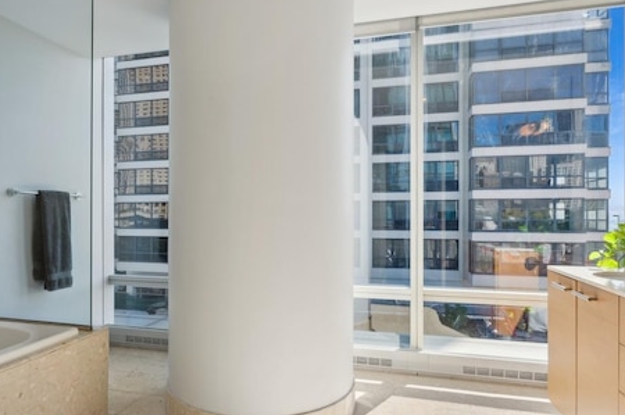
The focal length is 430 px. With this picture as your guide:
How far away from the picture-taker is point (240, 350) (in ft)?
6.80

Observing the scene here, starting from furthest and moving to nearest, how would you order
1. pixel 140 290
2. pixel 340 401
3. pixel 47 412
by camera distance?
pixel 140 290, pixel 340 401, pixel 47 412

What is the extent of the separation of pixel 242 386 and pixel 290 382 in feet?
0.78

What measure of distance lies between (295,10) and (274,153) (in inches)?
27.7

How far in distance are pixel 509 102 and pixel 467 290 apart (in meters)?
1.30

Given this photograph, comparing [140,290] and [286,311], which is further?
[140,290]

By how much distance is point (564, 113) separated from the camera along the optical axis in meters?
2.95

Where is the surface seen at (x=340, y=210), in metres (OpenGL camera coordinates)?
(0.14, -0.01, -2.29)

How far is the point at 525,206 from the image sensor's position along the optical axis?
3.01 m

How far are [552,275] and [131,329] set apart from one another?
3060mm

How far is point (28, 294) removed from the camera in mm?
2490

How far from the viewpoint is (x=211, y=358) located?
82.8 inches

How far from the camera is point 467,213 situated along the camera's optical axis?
10.1ft

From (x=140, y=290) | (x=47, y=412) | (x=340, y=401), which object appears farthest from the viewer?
(x=140, y=290)

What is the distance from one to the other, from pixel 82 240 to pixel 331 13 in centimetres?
202

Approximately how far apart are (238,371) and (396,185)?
5.70 feet

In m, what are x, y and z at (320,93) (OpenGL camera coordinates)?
(0.03, 0.57, -2.17)

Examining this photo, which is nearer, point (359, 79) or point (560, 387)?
point (560, 387)

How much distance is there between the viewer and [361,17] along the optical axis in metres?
2.93

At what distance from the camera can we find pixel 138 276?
361cm

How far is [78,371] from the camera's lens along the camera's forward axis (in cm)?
201

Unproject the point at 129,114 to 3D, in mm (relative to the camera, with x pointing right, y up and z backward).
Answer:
(-1573, 799, -3570)

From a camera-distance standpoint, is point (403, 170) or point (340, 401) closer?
point (340, 401)
